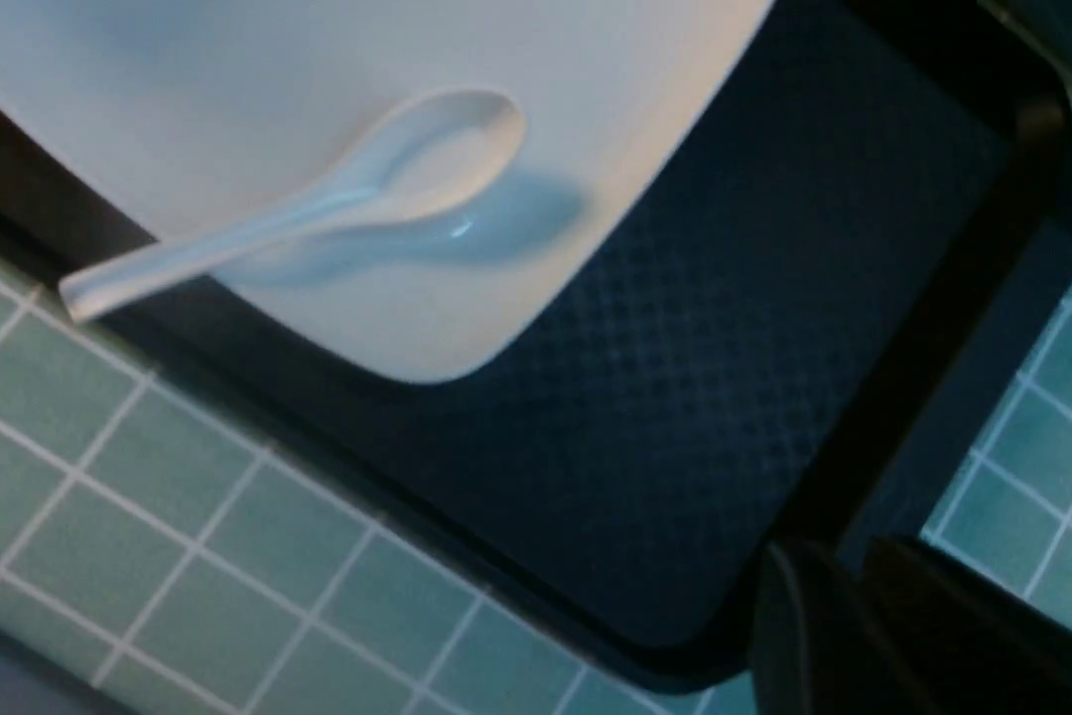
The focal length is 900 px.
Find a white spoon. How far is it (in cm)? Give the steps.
Position in the image: (436, 150)
Opposite edges: (74, 319), (522, 112)
Size in the image = √((522 − 74)² + (319 − 112)²) = 494 px
True size ≈ 15.9 cm
Distance = focal length × true size / size in the image = 900 × 15.9 / 494 = 29.0 cm
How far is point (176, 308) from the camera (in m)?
0.315
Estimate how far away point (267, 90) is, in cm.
31.9
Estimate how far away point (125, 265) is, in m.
0.285
